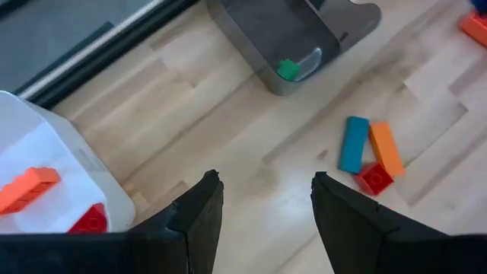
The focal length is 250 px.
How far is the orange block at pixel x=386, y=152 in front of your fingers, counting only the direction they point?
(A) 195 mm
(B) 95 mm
(A) 195 mm
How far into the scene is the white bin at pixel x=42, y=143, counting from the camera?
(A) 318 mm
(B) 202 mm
(A) 318 mm
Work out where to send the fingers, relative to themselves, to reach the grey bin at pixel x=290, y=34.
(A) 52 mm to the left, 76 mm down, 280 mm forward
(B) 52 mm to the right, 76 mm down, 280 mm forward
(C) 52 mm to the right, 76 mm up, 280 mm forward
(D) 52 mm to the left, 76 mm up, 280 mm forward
(C) 52 mm to the right, 76 mm up, 280 mm forward
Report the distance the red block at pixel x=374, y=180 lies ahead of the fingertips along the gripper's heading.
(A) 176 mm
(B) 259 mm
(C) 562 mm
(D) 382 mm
(A) 176 mm
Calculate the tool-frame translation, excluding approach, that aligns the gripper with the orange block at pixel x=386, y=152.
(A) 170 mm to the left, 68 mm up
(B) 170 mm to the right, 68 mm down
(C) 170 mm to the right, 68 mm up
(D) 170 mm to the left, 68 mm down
(B) 170 mm to the right, 68 mm down
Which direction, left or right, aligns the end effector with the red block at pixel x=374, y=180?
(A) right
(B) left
(A) right
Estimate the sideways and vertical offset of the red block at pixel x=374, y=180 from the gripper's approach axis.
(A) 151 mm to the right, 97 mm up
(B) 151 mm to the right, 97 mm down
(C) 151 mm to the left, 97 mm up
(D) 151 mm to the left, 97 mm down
(B) 151 mm to the right, 97 mm down
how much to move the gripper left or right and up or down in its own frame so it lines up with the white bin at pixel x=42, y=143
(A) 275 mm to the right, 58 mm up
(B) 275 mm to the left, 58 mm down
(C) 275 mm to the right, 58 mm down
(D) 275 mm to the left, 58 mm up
(B) 275 mm to the left, 58 mm down
